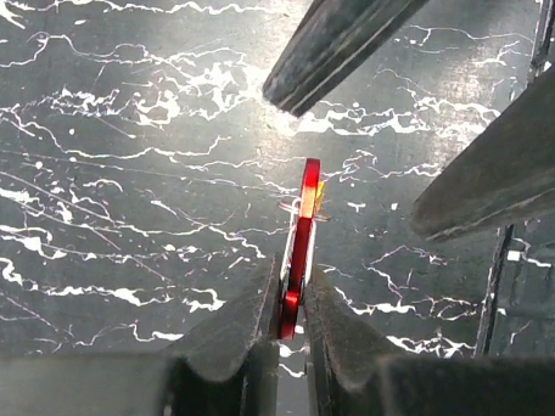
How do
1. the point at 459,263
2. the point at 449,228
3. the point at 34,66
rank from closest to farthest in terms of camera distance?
the point at 449,228
the point at 459,263
the point at 34,66

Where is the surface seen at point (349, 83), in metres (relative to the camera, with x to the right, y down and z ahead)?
(0.065, -0.112, 0.426)

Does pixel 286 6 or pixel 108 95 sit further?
pixel 108 95

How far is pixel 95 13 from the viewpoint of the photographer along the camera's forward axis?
0.449m

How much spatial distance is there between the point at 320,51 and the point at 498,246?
409mm

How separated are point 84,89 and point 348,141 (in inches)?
10.03

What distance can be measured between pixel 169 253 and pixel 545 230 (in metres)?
0.352

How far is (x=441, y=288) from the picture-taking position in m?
0.439

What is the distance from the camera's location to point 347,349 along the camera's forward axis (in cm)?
7.9

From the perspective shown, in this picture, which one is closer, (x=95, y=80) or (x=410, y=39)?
(x=410, y=39)

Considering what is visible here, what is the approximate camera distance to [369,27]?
0.225ft

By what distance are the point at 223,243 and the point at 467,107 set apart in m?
0.256

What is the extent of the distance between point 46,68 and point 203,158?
174mm

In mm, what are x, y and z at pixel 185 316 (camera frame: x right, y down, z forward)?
(-91, 108, 476)

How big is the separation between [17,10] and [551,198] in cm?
51.3

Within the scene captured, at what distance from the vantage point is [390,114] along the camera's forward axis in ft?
1.392

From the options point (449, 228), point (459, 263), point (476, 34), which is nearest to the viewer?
point (449, 228)

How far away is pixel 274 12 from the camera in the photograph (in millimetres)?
426

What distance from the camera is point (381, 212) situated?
437 millimetres

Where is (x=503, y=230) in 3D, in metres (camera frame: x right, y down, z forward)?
(0.209, 0.021, 0.431)

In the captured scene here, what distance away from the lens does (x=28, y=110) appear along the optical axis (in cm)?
47.0

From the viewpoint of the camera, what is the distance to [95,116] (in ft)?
1.515

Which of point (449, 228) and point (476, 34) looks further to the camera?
point (476, 34)
